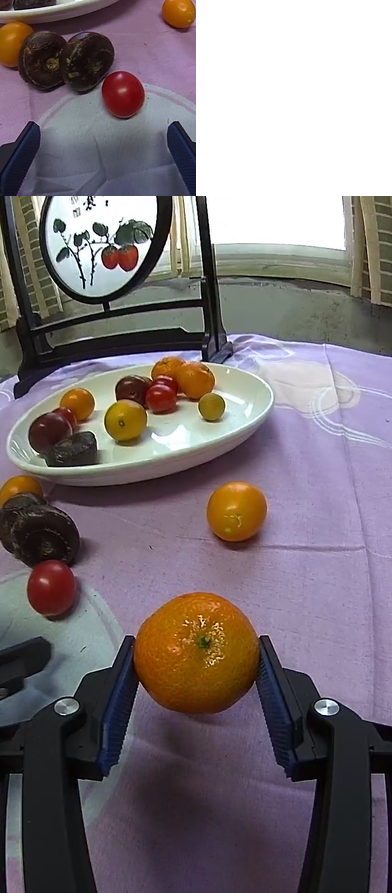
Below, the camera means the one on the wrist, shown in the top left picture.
Q: How far should the jaws open to grab the red tomato at (122, 94)?
A: 2.8 centimetres or so.
